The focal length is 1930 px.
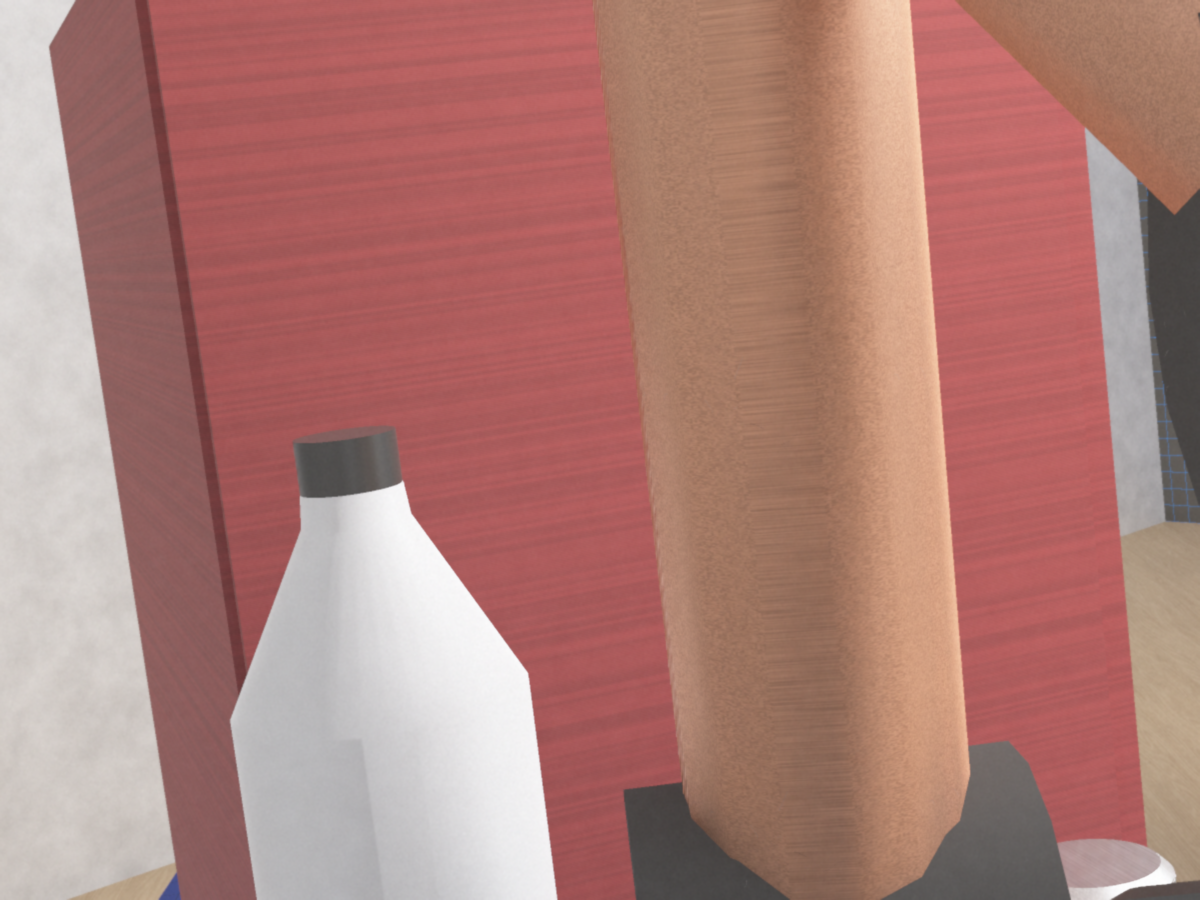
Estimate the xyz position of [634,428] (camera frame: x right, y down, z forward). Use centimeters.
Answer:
(1.2, -0.7, 64.9)

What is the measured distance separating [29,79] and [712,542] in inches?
105.75

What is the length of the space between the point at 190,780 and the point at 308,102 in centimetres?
33.6

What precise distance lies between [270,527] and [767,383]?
0.23 metres

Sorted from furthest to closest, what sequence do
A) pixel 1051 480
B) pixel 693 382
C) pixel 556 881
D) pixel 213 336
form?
pixel 1051 480
pixel 556 881
pixel 213 336
pixel 693 382

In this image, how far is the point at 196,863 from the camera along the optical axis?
2.786 ft

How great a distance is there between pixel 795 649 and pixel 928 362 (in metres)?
0.07

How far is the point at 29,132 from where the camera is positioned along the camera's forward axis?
2.92 metres

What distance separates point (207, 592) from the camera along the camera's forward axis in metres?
0.65

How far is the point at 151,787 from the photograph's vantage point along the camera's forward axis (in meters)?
3.08

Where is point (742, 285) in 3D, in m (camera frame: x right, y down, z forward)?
(0.032, -0.037, 0.431)

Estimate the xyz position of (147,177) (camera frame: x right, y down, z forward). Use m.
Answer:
(-0.147, -0.089, 0.628)

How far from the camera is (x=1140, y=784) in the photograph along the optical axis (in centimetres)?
73.6

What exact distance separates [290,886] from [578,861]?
0.458 ft

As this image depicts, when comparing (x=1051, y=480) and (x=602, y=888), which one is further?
(x=1051, y=480)

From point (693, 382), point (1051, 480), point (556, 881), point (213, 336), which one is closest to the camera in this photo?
point (693, 382)

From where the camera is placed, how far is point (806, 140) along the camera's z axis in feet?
1.39

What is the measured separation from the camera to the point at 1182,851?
2626 millimetres

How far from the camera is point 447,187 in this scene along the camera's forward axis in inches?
24.44

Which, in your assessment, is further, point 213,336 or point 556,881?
point 556,881

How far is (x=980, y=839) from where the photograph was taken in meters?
0.47

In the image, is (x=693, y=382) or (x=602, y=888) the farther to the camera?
(x=602, y=888)

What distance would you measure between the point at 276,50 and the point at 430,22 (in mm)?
50
